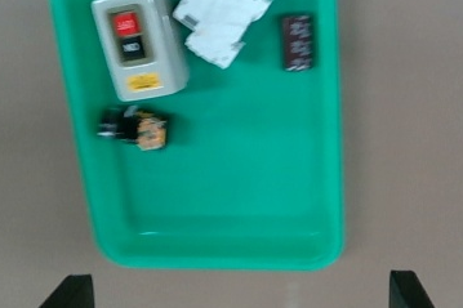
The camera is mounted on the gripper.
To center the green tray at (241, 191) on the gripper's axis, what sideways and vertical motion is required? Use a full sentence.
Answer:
The alignment correction needed for the green tray at (241, 191) in the gripper's frame is 1.1 in to the left and 2.9 in down.
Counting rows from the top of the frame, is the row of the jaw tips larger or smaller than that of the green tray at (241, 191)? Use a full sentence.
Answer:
The row number is larger for the jaw tips.
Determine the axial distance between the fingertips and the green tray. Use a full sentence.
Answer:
The along-axis distance from the fingertips to the green tray works out to 14.2 in.
